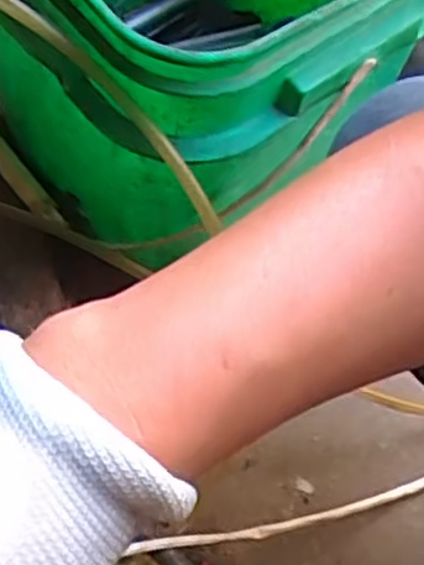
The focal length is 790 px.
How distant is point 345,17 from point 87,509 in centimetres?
33.5

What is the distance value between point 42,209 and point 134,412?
45.7 cm

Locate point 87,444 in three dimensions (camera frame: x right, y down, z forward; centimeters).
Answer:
(-2.9, 3.8, 19.0)

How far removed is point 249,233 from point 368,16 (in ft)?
0.899

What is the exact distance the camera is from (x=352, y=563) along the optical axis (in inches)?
24.70

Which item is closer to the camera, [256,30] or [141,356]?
[141,356]

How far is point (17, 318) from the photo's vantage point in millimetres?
641

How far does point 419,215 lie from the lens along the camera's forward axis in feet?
0.781

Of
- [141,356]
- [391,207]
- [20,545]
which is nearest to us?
[20,545]

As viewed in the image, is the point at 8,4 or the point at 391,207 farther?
the point at 8,4

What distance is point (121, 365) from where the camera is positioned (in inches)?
8.19

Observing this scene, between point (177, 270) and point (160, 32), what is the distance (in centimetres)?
54.7

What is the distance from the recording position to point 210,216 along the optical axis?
0.470 metres

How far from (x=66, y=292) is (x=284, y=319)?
45.3cm

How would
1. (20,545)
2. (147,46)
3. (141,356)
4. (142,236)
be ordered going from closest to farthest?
1. (20,545)
2. (141,356)
3. (147,46)
4. (142,236)

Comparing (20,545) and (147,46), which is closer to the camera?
(20,545)

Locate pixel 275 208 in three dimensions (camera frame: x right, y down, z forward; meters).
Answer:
(0.020, -0.023, 0.244)

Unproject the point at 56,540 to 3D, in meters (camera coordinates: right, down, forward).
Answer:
(-0.035, 0.058, 0.186)

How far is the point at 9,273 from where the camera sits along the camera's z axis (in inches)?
25.60

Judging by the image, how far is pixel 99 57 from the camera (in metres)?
0.428

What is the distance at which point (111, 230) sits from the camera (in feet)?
2.059

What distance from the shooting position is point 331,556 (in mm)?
627

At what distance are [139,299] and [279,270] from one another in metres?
0.041
